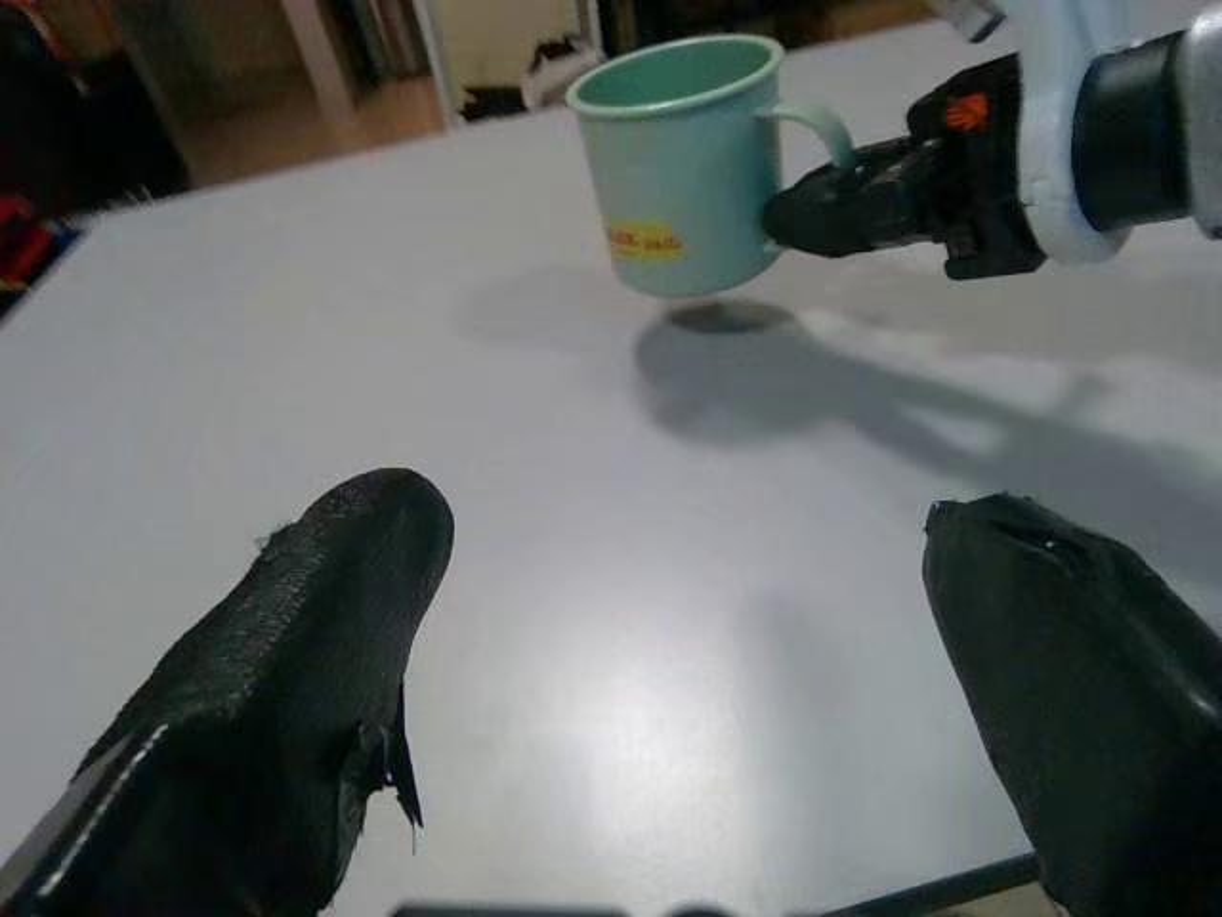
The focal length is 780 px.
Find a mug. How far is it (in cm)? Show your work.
Pixel: (678, 161)
Edge pixels: (597, 194), (841, 126)
Size in the image = √((841 - 597)² + (194 - 126)²) = 253 px
Physical size ≈ 9.8 cm
Distance = focal length · physical size / size in the image = 780 · 9.8 / 253 = 30.2 cm
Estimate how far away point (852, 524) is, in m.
0.25
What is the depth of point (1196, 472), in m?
0.25
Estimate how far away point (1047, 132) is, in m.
0.20
